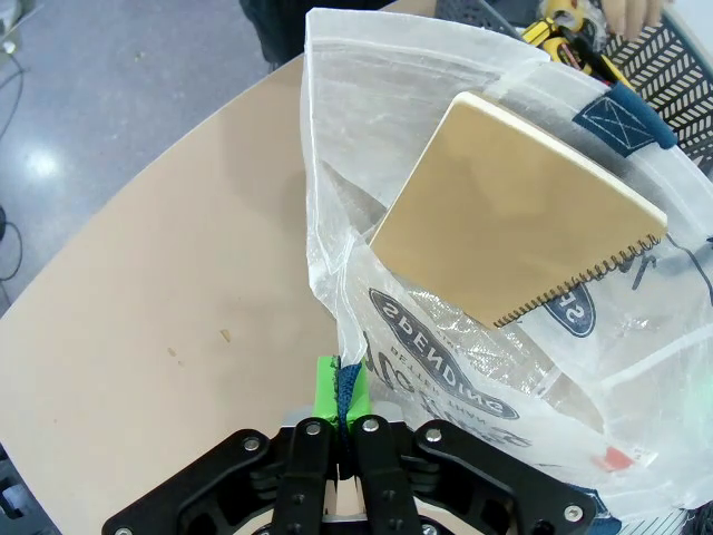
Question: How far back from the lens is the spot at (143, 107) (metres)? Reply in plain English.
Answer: From the lens, the spot at (143, 107) is about 1.3 m away.

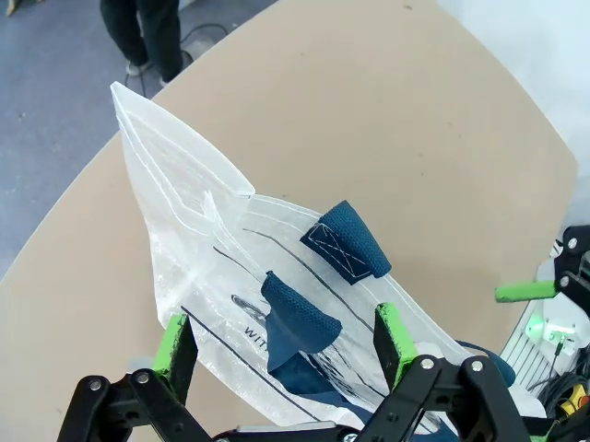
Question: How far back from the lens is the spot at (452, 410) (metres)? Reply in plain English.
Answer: From the lens, the spot at (452, 410) is about 0.1 m away.

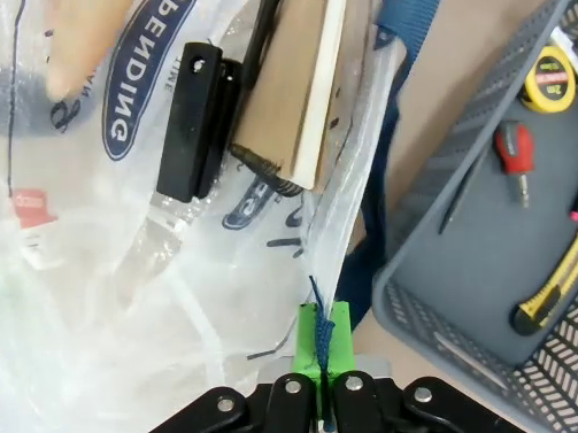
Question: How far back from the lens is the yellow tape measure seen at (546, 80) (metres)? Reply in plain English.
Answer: From the lens, the yellow tape measure seen at (546, 80) is about 0.3 m away.

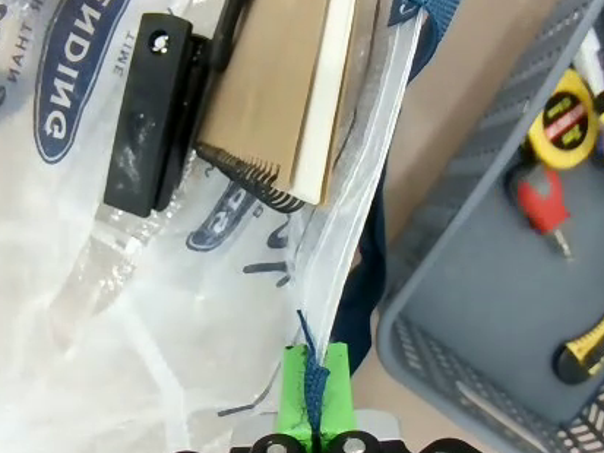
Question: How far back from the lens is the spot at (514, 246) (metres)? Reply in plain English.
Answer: From the lens, the spot at (514, 246) is about 0.3 m away.

